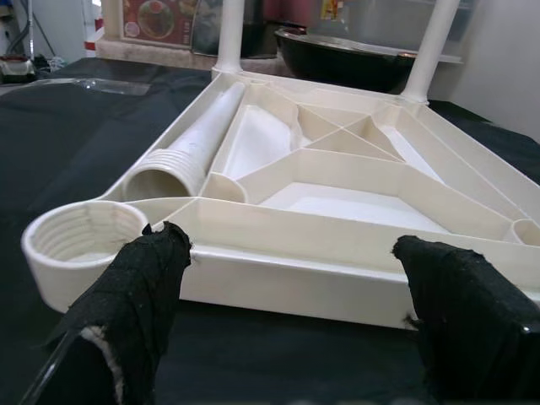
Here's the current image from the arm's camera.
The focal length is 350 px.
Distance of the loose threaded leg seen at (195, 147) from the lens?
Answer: 253 millimeters
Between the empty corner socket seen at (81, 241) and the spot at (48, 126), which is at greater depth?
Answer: the spot at (48, 126)
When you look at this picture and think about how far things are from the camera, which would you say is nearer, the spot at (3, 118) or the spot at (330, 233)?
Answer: the spot at (330, 233)
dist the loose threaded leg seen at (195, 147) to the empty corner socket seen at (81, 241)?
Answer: 114 millimeters
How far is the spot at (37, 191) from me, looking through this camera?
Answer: 242 millimeters
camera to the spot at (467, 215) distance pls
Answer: 235 millimeters
